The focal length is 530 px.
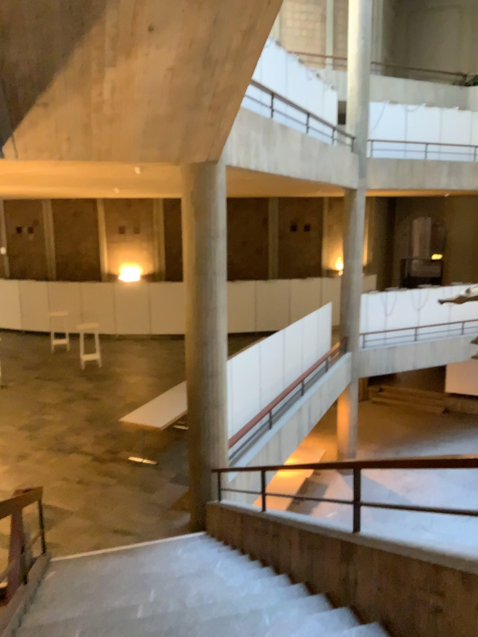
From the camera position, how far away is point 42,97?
4727 mm

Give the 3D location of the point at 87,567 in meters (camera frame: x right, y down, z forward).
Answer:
(-1.32, 2.24, 4.67)

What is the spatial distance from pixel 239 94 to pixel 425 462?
3.76 metres

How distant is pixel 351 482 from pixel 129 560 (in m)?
2.56

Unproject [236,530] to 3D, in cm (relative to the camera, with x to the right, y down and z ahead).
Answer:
(-1, 199, 485)

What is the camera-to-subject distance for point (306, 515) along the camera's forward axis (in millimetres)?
3914

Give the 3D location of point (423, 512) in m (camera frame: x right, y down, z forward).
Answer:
(0.92, 1.00, 2.65)

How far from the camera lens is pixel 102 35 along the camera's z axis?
13.8ft

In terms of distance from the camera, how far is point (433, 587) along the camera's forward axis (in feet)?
7.43

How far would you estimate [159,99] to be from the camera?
4816 millimetres

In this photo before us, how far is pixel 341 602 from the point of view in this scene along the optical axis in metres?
3.17

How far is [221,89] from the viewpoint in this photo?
4.80 metres

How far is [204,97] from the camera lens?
4.82 meters

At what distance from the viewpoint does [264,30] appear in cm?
452

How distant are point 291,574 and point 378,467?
167 centimetres

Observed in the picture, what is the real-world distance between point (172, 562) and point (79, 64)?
14.0ft
